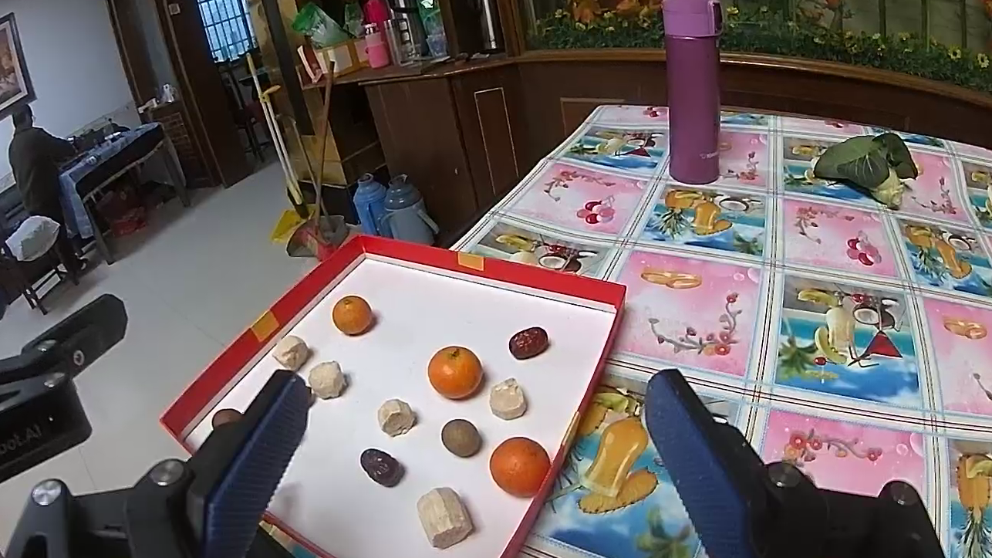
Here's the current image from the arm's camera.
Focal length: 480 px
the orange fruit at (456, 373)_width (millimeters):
35
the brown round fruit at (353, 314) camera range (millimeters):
367
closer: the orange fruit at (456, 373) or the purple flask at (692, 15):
orange fruit
